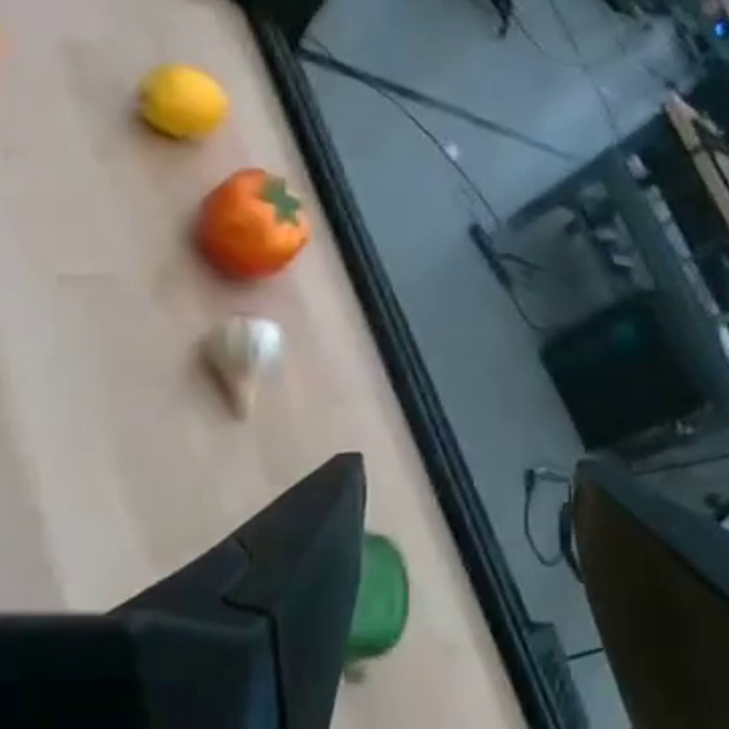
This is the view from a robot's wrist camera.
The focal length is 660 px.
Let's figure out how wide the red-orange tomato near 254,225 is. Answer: It's about 7.7cm across.
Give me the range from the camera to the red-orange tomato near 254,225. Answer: 45.9cm, roughly.
